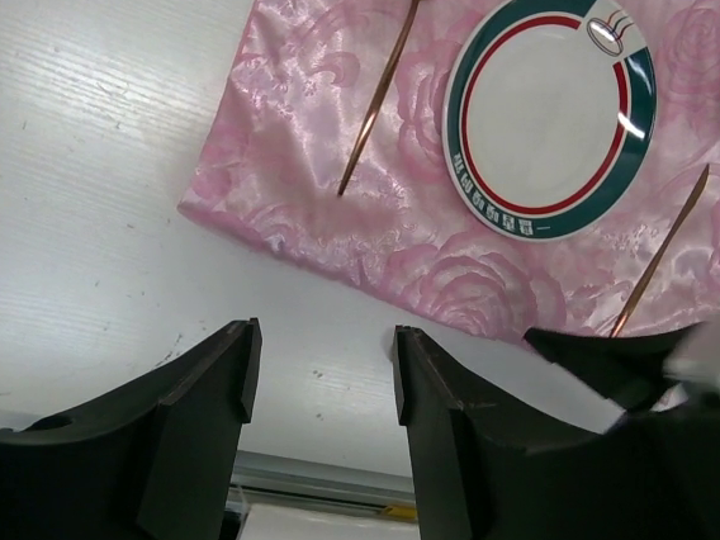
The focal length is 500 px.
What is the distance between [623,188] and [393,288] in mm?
231

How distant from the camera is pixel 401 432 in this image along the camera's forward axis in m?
0.464

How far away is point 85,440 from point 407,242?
1.163 feet

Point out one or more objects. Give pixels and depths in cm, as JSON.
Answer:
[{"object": "mat", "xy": [307, 123], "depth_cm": 36.5}, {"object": "thin metal stick", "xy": [657, 257], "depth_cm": 49.5}, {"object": "fork", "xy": [375, 98], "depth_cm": 37.6}, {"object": "plate", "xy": [549, 112], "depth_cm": 42.4}]

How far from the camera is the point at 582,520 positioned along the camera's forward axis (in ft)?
0.138

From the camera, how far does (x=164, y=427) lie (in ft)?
0.263

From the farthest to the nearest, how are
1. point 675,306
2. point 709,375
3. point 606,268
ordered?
point 675,306 → point 606,268 → point 709,375

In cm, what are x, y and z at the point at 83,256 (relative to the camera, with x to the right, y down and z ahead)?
(-19.8, -1.0, 34.7)

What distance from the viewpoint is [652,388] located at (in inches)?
11.43

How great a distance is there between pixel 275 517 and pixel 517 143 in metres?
0.389

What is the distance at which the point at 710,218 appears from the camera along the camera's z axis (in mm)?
501

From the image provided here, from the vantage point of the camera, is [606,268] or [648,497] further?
[606,268]

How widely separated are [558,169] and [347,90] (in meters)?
0.200

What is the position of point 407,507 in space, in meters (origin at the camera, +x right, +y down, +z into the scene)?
(0.048, 0.238, 0.494)

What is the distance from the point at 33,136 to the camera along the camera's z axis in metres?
0.320

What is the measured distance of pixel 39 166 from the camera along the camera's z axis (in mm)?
326

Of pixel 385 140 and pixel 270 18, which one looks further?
pixel 385 140

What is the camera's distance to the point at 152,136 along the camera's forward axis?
0.341 meters
